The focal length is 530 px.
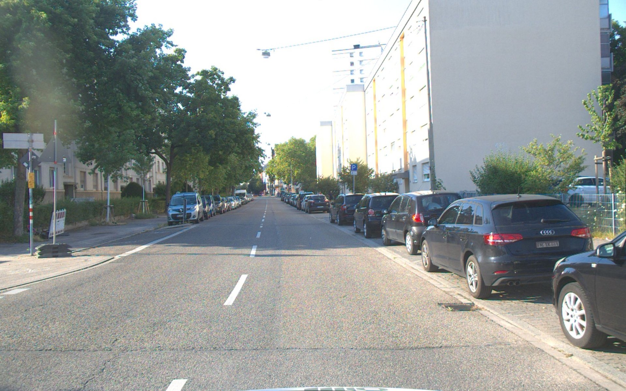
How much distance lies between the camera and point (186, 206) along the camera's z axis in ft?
93.9

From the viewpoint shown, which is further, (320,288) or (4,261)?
(4,261)

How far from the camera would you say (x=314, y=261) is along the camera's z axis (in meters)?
12.8

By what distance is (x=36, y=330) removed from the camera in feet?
20.1

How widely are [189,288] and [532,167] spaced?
1973 cm

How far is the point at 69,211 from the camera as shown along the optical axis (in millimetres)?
26166

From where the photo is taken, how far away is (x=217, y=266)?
39.8 feet

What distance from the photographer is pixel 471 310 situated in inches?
290

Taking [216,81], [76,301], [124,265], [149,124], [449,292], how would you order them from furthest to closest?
[216,81]
[149,124]
[124,265]
[449,292]
[76,301]

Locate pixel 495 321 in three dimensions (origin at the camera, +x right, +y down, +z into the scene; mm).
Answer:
(2238, 1549, 6638)

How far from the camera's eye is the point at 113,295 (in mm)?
8425

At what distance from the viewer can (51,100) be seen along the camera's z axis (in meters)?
16.8

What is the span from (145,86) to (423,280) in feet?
45.5

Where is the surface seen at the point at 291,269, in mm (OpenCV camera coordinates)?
(-581, 1598, 11436)

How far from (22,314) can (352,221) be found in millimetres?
18755

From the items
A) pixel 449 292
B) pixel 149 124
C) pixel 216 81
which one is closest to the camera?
pixel 449 292

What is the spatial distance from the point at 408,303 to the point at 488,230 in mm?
1543

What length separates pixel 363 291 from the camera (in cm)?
880

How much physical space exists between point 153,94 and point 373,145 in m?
49.6

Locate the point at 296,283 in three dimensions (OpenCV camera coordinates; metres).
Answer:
(-0.38, 1.57, 9.49)

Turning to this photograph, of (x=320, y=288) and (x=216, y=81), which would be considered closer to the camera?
(x=320, y=288)

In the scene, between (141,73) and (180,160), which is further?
(180,160)

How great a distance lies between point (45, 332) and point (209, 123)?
37892 mm
